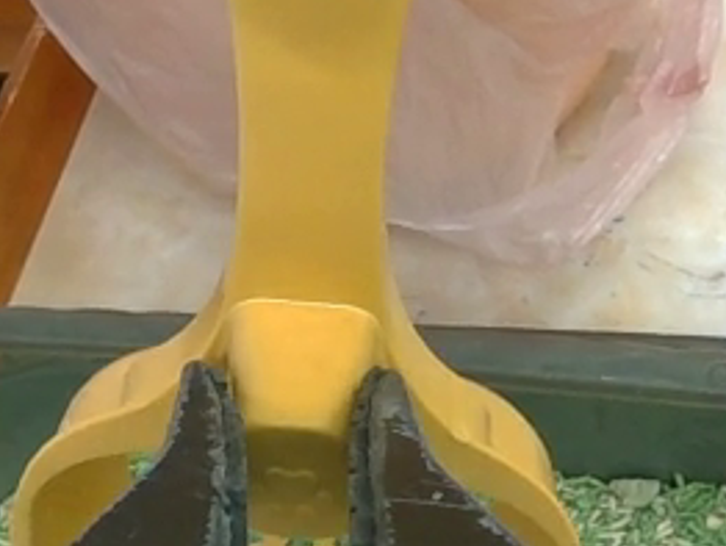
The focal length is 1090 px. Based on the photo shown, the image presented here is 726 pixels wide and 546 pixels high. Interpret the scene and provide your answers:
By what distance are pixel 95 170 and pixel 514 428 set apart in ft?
1.074

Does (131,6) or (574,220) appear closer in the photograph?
(131,6)

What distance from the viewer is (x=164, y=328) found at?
0.874 feet

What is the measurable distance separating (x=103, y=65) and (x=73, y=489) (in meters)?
0.173

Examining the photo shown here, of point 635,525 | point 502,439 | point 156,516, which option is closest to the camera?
point 156,516

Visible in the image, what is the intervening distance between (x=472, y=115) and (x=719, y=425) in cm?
10.5

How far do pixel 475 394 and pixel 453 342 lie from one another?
0.103 m

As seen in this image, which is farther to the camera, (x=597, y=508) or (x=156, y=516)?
(x=597, y=508)

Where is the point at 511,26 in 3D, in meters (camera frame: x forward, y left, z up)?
(0.308, -0.042, 0.070)

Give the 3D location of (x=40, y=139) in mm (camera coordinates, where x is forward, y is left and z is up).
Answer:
(438, 133, 55)

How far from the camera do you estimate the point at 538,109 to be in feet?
1.106

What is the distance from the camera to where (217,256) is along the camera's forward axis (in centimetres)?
41.2

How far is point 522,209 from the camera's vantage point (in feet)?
1.054

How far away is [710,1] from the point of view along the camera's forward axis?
37.5 centimetres

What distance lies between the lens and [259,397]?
13.4cm

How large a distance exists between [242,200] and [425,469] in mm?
45

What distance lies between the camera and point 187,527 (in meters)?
0.091

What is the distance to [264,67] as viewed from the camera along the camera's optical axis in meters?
0.122

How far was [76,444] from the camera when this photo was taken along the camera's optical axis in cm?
15.8

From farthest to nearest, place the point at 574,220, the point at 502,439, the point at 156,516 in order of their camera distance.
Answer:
the point at 574,220
the point at 502,439
the point at 156,516

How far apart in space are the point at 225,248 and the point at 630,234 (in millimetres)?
149

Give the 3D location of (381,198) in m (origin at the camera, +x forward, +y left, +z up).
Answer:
(0.135, -0.002, 0.009)

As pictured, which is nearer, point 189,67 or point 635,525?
point 189,67
